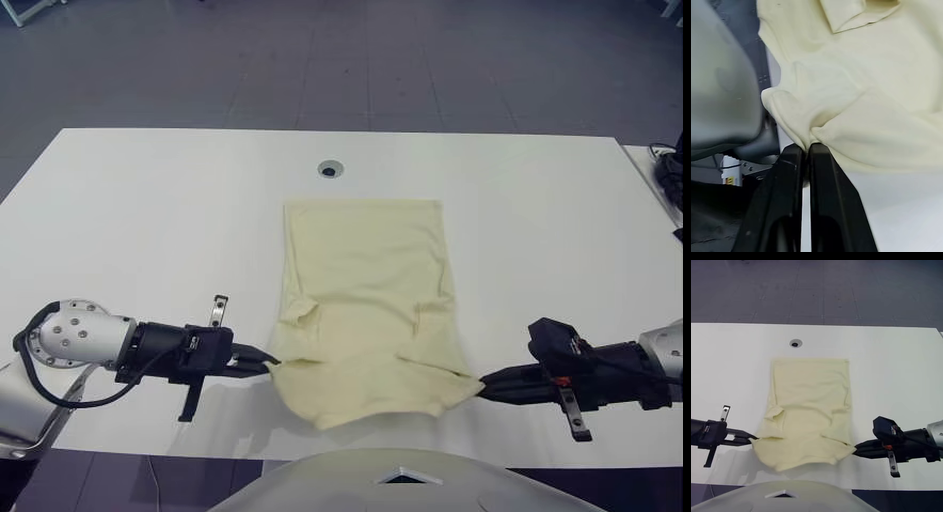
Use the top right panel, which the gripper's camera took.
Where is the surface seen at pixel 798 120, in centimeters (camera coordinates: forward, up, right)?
(9.8, 0.3, -1.1)

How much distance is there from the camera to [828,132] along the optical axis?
0.104 metres

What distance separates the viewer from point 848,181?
6.4 centimetres

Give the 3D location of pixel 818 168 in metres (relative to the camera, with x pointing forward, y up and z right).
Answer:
(0.067, -0.018, 0.001)

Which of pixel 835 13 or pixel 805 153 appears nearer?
pixel 805 153

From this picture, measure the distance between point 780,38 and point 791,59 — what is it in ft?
0.103

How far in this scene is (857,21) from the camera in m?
0.218

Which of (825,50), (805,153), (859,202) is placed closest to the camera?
(859,202)

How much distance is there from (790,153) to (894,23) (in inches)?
9.09

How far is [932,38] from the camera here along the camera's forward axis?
0.676 ft

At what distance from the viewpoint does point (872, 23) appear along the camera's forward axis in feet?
0.724

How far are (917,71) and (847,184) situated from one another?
19.0 cm

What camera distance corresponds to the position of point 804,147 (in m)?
0.084

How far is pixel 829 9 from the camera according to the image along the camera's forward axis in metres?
0.215

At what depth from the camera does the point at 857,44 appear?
0.214 metres

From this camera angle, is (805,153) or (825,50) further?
(825,50)

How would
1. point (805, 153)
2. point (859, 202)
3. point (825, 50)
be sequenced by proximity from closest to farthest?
point (859, 202) → point (805, 153) → point (825, 50)

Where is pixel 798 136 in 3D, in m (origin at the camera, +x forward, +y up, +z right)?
(0.089, -0.006, -0.010)

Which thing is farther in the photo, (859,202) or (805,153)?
(805,153)

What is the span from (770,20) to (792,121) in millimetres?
180

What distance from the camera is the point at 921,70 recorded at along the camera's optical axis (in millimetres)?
196

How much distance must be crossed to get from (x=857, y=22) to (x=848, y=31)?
15 millimetres

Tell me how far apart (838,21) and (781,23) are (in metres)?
0.073
